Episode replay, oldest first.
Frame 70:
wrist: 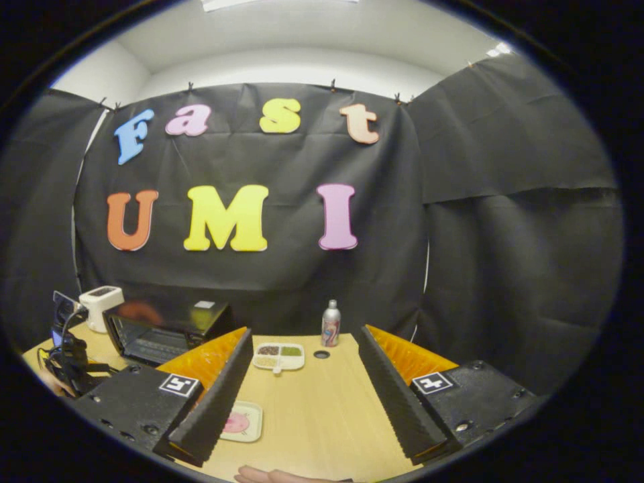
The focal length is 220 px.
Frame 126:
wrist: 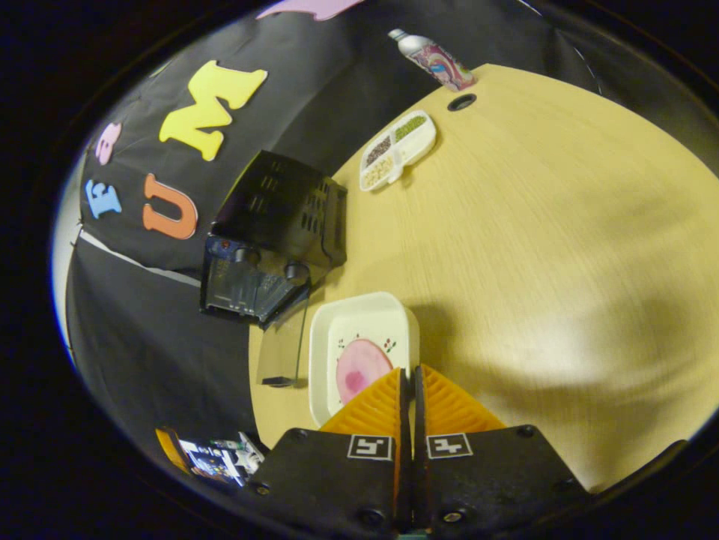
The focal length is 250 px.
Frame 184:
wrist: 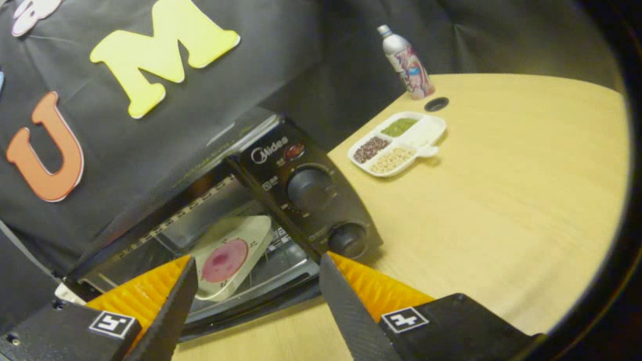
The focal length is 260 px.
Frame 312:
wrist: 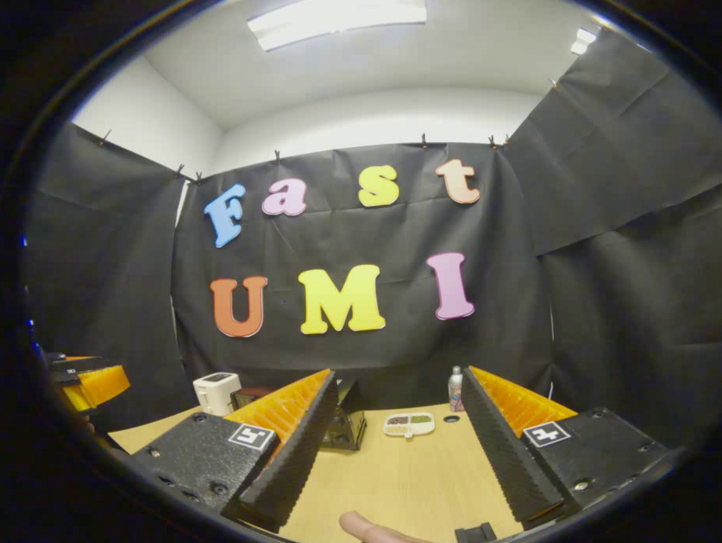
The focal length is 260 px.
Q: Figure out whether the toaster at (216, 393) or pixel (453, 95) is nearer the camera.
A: the toaster at (216, 393)
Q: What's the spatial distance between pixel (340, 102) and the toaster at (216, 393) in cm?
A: about 238.3 centimetres
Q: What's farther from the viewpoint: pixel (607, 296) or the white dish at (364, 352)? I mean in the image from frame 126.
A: the white dish at (364, 352)
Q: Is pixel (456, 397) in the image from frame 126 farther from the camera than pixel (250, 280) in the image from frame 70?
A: no
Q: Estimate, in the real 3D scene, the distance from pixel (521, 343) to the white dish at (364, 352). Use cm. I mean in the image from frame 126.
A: about 12.5 centimetres
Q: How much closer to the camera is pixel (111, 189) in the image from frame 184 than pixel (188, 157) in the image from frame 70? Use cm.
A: 25.5 centimetres
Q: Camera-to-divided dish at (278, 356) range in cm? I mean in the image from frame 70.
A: about 58.7 centimetres
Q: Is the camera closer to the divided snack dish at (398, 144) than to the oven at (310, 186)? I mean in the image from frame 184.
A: no
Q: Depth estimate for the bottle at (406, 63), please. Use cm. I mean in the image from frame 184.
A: about 46.0 centimetres
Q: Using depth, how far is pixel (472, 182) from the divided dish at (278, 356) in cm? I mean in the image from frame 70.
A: about 98.5 centimetres
